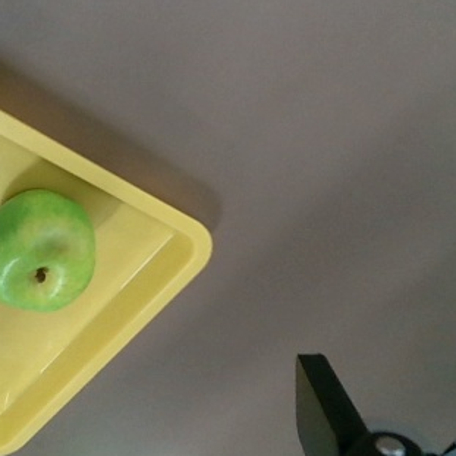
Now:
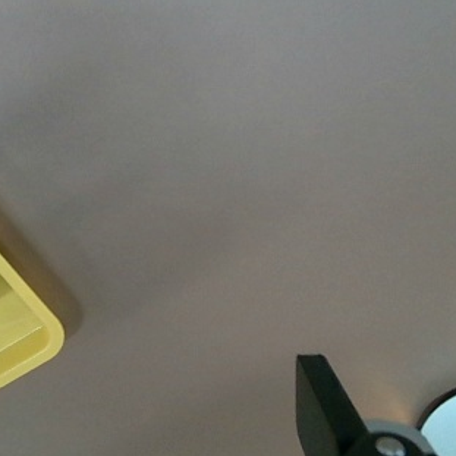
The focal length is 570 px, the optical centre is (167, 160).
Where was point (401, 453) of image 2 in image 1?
on the gripper
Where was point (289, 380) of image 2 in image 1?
out of view
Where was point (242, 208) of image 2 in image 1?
out of view
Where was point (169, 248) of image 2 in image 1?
[317, 78]
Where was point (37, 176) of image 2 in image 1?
[107, 37]
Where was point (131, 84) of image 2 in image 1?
out of view
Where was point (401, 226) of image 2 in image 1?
out of view
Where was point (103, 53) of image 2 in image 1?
out of view
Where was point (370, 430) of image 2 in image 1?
on the gripper
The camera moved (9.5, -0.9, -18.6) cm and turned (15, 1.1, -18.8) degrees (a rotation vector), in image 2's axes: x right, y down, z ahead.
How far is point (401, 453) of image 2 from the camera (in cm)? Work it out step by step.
In image 1: it moves with the camera, so can't triangulate
Estimated depth ≈ 10.1 cm
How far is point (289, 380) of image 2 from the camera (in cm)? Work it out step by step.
In image 1: out of view, so can't triangulate
Estimated depth ≈ 66.9 cm
